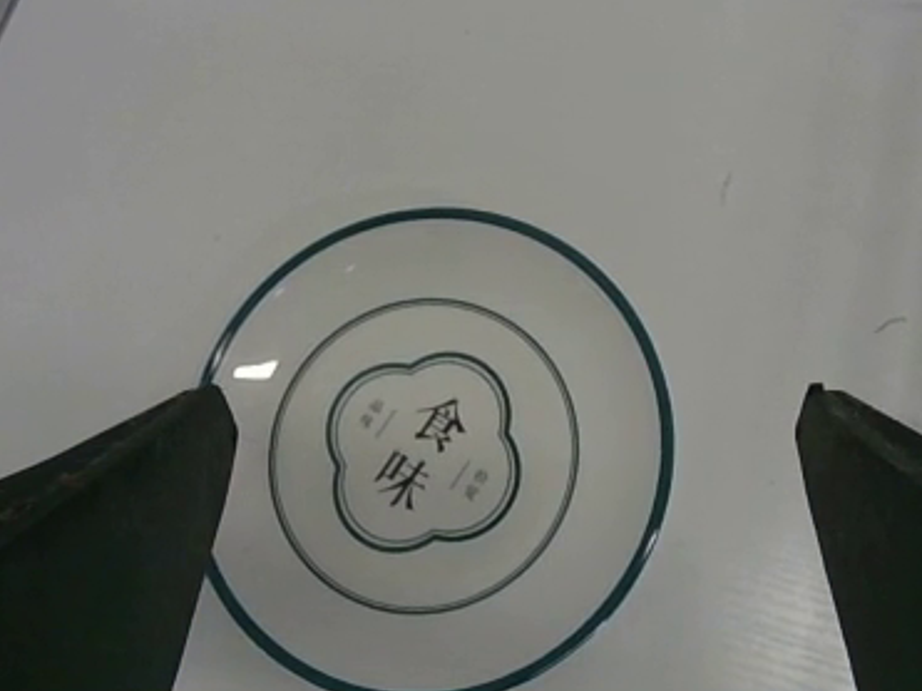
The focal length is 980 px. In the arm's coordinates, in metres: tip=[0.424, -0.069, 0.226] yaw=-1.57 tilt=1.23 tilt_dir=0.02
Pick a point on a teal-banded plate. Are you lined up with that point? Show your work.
Teal-banded plate: pixel (441, 384)
Where the gripper would land if lowered vertically: (575, 552)
Offset right in the picture ≈ -0.051 m
Offset up in the picture ≈ 0.064 m
Picture right, in the arm's axes = (cos(yaw), sin(yaw)) = (cos(-1.57), sin(-1.57)) = (0.001, -1.000)
Picture up, in the arm's axes = (-sin(yaw), cos(yaw)) = (1.000, 0.001)
Move = offset right * picture right + offset up * picture up = -0.051 * (0.001, -1.000) + 0.064 * (1.000, 0.001) = (0.064, 0.051) m
New position = tip + move = (0.424, -0.069) + (0.064, 0.051) = (0.488, -0.018) m
Length of the move = sqrt(0.064^2 + 0.051^2) = 0.082 m
Lined up (within 0.02 m)? 0.082 >= 0.02, so no
